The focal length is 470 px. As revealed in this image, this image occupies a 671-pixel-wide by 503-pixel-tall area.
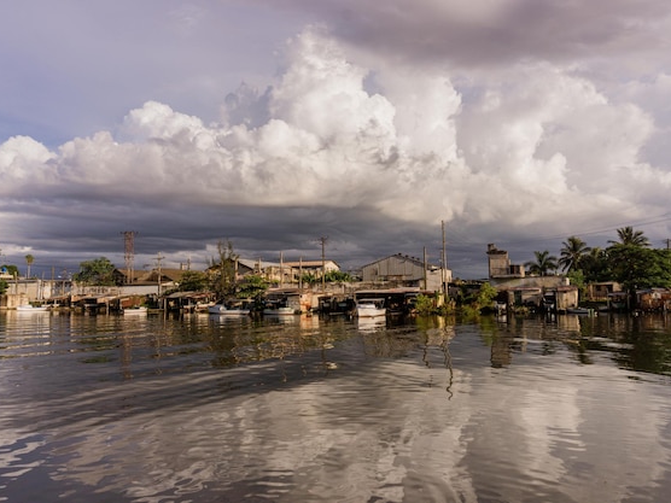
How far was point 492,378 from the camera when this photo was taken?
2039 cm

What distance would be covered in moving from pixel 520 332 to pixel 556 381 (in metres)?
24.2

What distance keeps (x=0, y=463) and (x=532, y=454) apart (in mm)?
12277

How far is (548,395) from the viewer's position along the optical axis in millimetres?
16962

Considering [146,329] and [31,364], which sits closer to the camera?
[31,364]

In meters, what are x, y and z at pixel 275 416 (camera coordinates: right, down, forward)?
(-1.82, 5.03, 14.25)

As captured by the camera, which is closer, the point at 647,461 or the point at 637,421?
the point at 647,461

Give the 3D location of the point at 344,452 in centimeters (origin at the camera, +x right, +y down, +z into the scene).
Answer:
(21, 475, 1107)

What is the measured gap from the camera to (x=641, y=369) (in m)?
22.3

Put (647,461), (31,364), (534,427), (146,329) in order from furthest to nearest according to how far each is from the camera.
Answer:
(146,329) → (31,364) → (534,427) → (647,461)

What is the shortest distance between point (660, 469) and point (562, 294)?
6503 centimetres

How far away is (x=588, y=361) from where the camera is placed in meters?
25.0

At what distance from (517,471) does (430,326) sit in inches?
1592

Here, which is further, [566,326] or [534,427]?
[566,326]

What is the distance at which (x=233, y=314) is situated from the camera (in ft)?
248

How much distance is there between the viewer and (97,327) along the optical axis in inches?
2052

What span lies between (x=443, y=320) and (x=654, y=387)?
41.0 metres

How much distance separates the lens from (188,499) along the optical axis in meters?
8.70

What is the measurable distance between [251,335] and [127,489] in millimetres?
31101

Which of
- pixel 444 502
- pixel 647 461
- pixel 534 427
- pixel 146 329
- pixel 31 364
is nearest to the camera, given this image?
pixel 444 502

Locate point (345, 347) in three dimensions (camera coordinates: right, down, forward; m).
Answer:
(0.67, 6.43, 31.23)

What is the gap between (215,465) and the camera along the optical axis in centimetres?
1036

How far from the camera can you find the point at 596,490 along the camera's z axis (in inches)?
361
